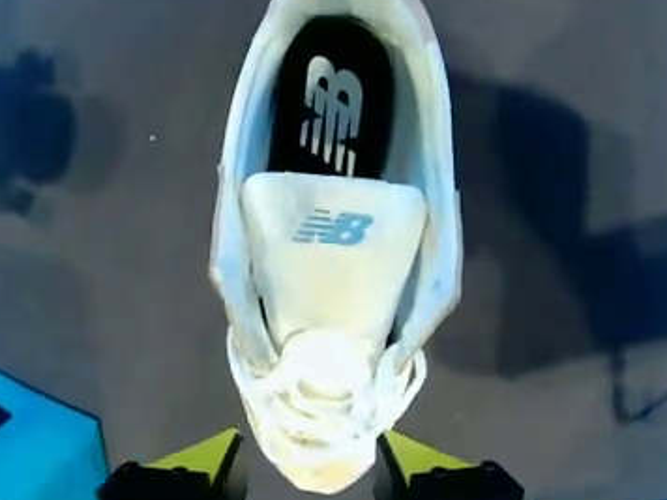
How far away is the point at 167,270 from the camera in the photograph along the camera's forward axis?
0.252m

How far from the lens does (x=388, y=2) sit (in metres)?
0.109

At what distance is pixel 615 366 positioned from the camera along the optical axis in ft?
0.803

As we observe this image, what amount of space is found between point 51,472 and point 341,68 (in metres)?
0.345

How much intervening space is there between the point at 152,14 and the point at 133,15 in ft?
0.051

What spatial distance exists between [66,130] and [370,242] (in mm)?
245

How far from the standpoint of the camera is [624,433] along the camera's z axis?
25.8 centimetres

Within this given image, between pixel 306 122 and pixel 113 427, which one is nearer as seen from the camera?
pixel 306 122

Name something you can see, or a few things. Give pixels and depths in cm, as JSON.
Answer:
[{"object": "white tongue", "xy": [332, 227], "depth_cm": 13.6}, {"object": "black insole", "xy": [325, 105], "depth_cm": 18.2}]

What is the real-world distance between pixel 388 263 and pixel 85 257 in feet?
0.769

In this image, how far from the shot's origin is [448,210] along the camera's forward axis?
137 millimetres

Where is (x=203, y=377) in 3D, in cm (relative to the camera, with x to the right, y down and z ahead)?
(-9.5, 9.3, 26.9)

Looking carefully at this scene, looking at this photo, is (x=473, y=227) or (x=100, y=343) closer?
(x=473, y=227)

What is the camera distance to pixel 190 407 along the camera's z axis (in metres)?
0.277

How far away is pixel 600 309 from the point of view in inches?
9.30

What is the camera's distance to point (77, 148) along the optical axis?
23.7 centimetres

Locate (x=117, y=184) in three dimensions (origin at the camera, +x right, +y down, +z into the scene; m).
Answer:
(-0.147, -0.048, 0.241)

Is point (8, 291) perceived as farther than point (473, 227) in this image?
Yes
